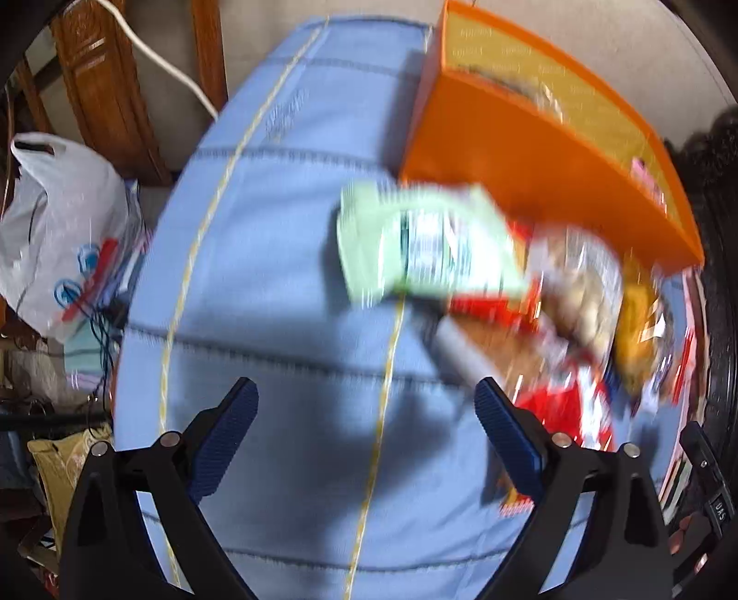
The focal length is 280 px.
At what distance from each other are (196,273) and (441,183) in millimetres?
196

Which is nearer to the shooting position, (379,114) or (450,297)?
(450,297)

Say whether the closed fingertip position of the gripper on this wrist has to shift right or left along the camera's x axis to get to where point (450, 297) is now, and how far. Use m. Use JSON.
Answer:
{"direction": "right", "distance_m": 0.046}

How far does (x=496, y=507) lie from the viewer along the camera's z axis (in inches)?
6.74

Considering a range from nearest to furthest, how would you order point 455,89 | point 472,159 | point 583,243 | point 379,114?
point 455,89 → point 583,243 → point 472,159 → point 379,114

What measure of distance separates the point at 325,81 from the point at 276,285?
0.237m

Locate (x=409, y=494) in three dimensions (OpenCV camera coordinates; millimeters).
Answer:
(32, 136, 169)

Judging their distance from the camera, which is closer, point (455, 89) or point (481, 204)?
point (455, 89)

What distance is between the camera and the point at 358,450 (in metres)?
0.174

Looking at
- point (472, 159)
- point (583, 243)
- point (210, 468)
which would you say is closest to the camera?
point (210, 468)

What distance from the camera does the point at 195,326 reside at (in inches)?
7.01

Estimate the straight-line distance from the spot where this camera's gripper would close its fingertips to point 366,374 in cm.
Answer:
5.6

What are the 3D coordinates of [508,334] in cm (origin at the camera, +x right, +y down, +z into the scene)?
(8.2, 1.7, 14.6)

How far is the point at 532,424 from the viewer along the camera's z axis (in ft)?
0.242

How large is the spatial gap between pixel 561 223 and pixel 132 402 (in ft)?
1.235

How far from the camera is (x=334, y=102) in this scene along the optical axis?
232 mm

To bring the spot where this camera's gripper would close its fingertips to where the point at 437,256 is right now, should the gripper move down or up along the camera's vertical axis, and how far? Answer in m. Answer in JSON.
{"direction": "up", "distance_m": 0.058}

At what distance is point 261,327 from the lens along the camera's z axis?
18.4 cm

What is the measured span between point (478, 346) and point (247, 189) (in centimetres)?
20.4

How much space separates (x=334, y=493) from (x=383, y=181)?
0.790 ft

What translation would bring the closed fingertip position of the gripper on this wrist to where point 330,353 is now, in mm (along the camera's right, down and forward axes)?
(-23, -2, 55)

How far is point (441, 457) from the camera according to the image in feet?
0.582

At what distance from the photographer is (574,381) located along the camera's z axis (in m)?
0.142

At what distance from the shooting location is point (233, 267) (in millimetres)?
190

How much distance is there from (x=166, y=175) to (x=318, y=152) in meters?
0.420

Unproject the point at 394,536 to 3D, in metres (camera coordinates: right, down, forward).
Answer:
(0.022, 0.175, 0.161)

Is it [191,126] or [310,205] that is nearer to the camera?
[310,205]
